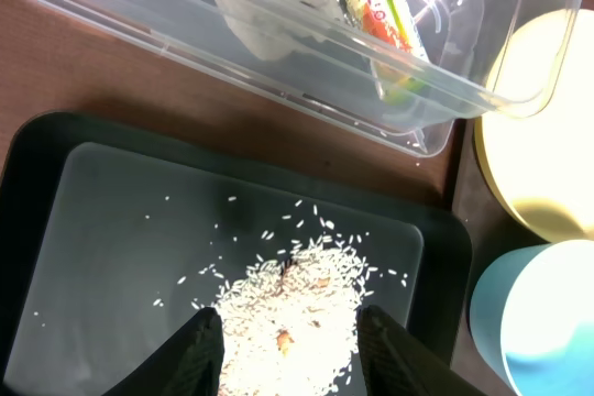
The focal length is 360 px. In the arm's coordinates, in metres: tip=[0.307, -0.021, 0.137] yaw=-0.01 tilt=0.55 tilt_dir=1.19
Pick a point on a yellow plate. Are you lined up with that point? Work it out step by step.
Yellow plate: at (556, 155)
Spot straight below the gripper: (237, 260)
Error right in the image ~ 0.254 m
Error up in the image ~ 0.081 m
Image right, in the arm's axes = (cos(yaw), sin(yaw)) = (cos(-0.01), sin(-0.01)) = (1.000, -0.010)
Image up, in the arm's axes = (-sin(yaw), cos(yaw)) = (0.010, 1.000)
Move = error right * image right + error up * image up = 0.254 * (1.000, -0.010) + 0.081 * (0.010, 1.000) = (0.255, 0.078) m
Target = tip + move = (0.307, -0.021) + (0.255, 0.078) = (0.562, 0.057) m
Distance to move = sqrt(0.255**2 + 0.078**2) = 0.267 m
Lined up (within 0.02 m)? 0.267 >= 0.02, so no
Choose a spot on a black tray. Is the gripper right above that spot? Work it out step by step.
Black tray: at (81, 260)
Spot straight below the gripper: (237, 260)
Error right in the image ~ -0.094 m
Error up in the image ~ 0.000 m
Image right, in the arm's axes = (cos(yaw), sin(yaw)) = (cos(-0.01), sin(-0.01)) = (1.000, -0.010)
Image up, in the arm's axes = (-sin(yaw), cos(yaw)) = (0.010, 1.000)
Move = error right * image right + error up * image up = -0.094 * (1.000, -0.010) + 0.000 * (0.010, 1.000) = (-0.094, 0.001) m
Target = tip + move = (0.307, -0.021) + (-0.094, 0.001) = (0.213, -0.020) m
Distance to move = sqrt((-0.094)**2 + 0.001**2) = 0.094 m
Lined up (within 0.02 m)? 0.094 >= 0.02, so no
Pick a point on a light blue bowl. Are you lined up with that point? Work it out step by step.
Light blue bowl: at (553, 297)
Spot straight below the gripper: (237, 260)
Error right in the image ~ 0.247 m
Error up in the image ~ -0.033 m
Image right, in the arm's axes = (cos(yaw), sin(yaw)) = (cos(-0.01), sin(-0.01)) = (1.000, -0.010)
Image up, in the arm's axes = (-sin(yaw), cos(yaw)) = (0.010, 1.000)
Move = error right * image right + error up * image up = 0.247 * (1.000, -0.010) + (-0.033) * (0.010, 1.000) = (0.247, -0.035) m
Target = tip + move = (0.307, -0.021) + (0.247, -0.035) = (0.554, -0.056) m
Distance to move = sqrt(0.247**2 + (-0.035)**2) = 0.249 m
Lined up (within 0.02 m)? 0.249 >= 0.02, so no
